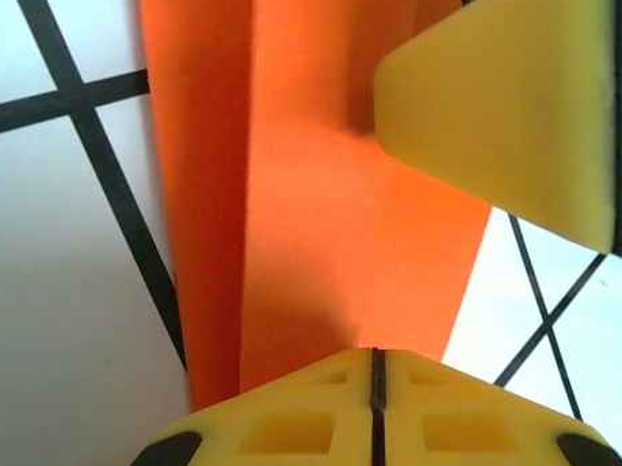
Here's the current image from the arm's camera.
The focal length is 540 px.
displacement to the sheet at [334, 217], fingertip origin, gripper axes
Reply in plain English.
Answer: 0.8 cm left, 2.2 cm up and 1.6 cm forward.
